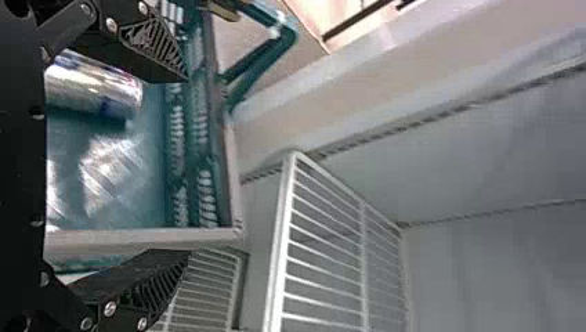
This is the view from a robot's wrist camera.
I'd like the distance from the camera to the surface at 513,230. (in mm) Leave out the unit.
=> 473
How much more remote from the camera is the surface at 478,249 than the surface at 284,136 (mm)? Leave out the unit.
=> 150
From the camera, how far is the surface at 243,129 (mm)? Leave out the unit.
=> 340
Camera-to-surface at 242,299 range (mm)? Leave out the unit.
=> 784
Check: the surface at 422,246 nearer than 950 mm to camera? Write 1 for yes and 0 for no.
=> 1
